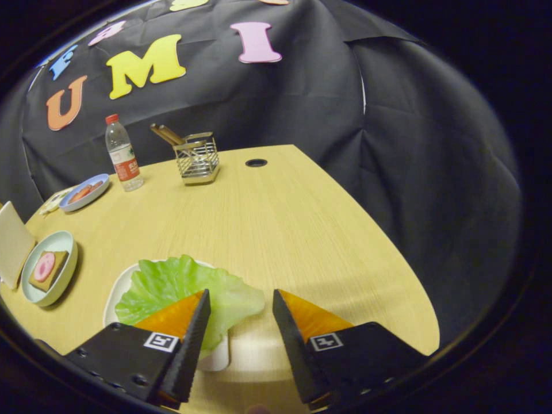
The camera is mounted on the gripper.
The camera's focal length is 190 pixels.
Q: How far away from the viewer does the wooden table at pixel 275,229 sit, in inches?
A: Maybe 9.9 in.
Q: At what distance from the camera does the blue plate at pixel 98,190 appear, in inches?
A: 13.1 in from the camera.
Q: Camera-to-leafy greens at pixel 177,285 range, in inches?
A: I'd estimate 5.6 in.
Q: I need to know: is point 137,193 nearer the camera than point 265,93 is?
A: Yes.
Q: Can you tell how far point 228,267 is from the camera, in inches?
A: Roughly 7.6 in.
Q: What depth does the camera see point 226,223 at, in inches?
A: It's roughly 10.4 in from the lens.
Q: depth from camera for point 341,166
Use inches.
A: I'd say 32.0 in.
Q: Estimate the distance between the camera and point 266,269. Use inches.
A: The camera is 7.5 in from point 266,269.
